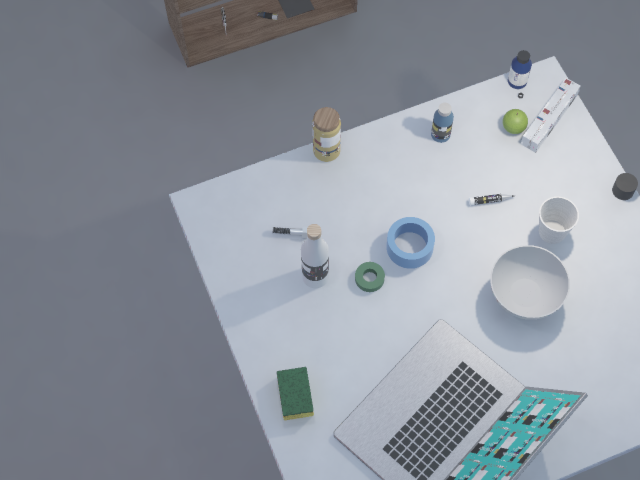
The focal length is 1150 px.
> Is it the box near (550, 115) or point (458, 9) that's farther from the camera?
point (458, 9)
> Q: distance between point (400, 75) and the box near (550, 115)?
1.21 m
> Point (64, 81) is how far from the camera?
3.88 m
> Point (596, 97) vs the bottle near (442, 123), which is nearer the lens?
the bottle near (442, 123)
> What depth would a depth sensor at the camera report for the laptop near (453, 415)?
2.43 m
